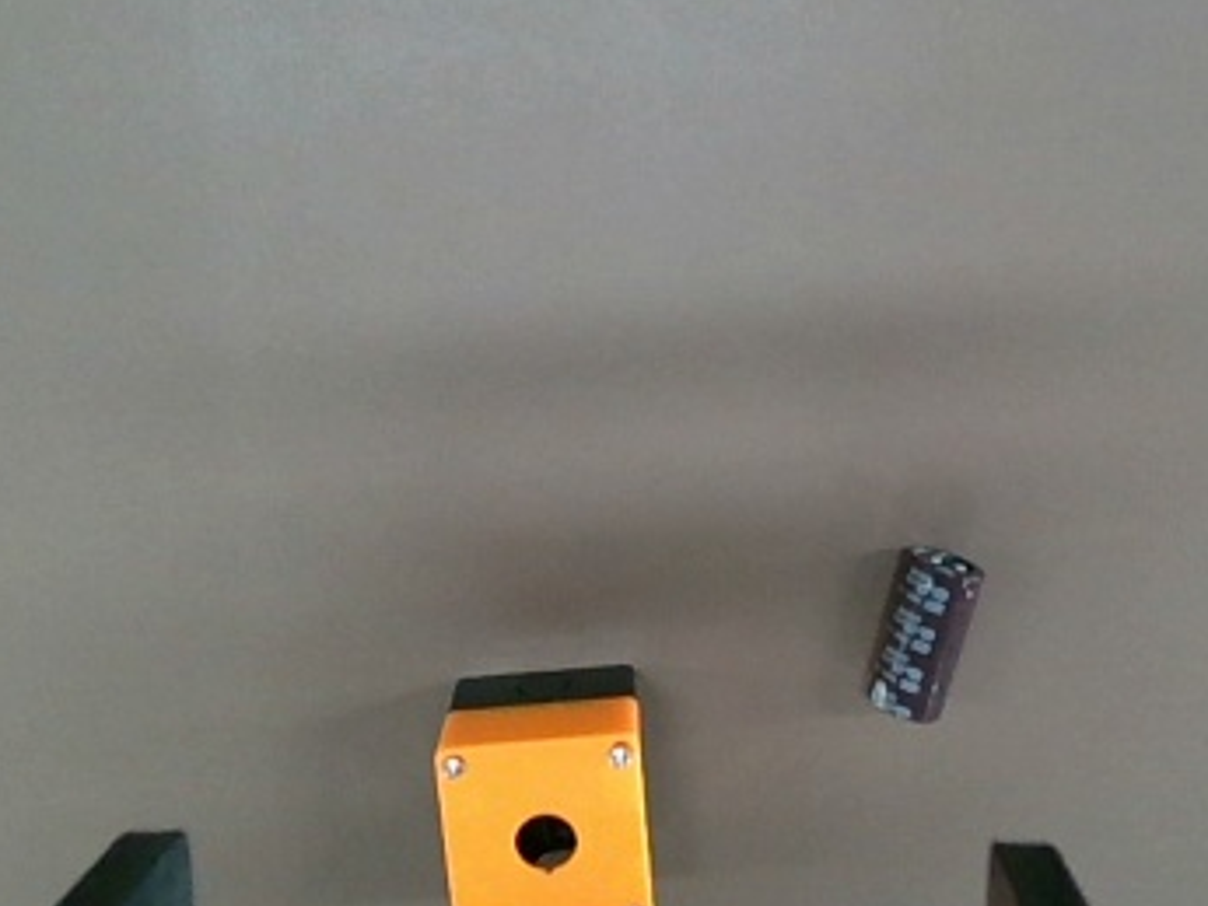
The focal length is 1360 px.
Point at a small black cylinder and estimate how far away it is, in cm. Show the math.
Pixel: (936, 585)
Endpoints: (897, 713), (946, 549)
Span in the image = √((946 - 897)² + (713 - 549)²) = 171 px
Actual span ≈ 6.7 cm
Depth = focal length · actual span / span in the image = 1360 · 6.7 / 171 = 53.3 cm
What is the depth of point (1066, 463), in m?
0.528
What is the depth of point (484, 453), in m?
0.515
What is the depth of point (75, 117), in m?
0.481
